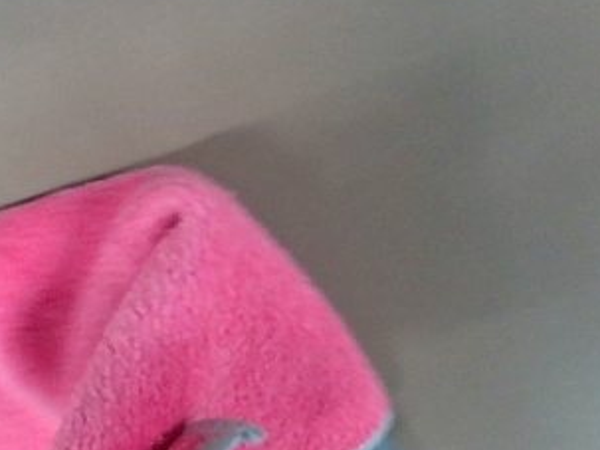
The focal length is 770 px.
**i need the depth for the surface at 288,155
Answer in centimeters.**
Around 20.9 centimeters.

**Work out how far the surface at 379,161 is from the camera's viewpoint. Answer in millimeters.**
Depth: 219 millimeters.

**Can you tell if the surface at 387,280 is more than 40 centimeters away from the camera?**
no

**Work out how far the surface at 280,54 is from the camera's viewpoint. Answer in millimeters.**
Roughly 198 millimeters from the viewpoint.

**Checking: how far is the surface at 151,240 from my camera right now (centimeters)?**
Depth: 16.8 centimeters.

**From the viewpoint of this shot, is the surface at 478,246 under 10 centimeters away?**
no

